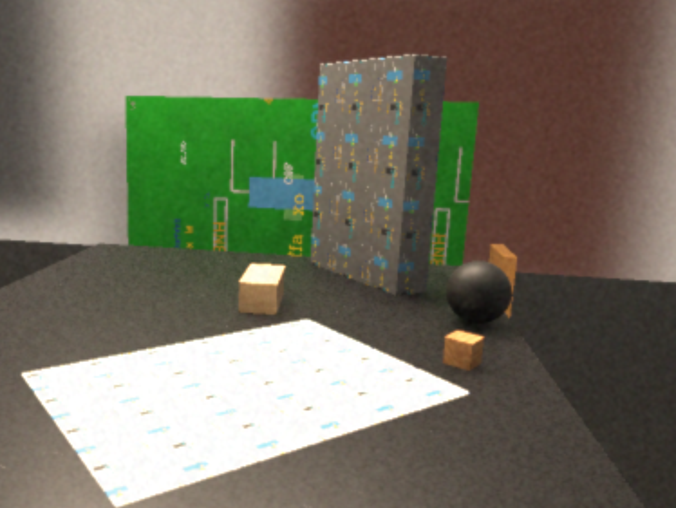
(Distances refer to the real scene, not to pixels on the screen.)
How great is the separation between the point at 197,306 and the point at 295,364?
193 millimetres

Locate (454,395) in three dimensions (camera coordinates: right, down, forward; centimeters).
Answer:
(9.0, 11.1, 51.6)

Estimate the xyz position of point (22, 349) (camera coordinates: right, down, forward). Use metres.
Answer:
(-0.284, 0.087, 0.535)

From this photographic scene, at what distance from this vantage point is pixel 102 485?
0.35 metres

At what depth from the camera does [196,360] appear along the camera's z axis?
21.34 inches

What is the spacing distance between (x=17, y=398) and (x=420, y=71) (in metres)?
0.55

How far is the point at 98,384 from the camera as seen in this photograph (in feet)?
1.57

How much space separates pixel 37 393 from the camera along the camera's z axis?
0.45 m

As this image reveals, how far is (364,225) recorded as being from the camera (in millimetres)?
832

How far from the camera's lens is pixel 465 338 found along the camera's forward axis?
1.892ft

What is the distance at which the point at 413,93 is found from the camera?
744 mm

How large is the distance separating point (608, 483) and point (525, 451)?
0.05m

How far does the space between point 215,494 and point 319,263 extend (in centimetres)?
58.5

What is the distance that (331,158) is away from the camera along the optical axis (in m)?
0.88

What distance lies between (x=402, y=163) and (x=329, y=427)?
1.321 ft

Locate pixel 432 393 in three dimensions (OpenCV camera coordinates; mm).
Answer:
(74, 110, 516)

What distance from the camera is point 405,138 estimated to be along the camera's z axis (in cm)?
75.7
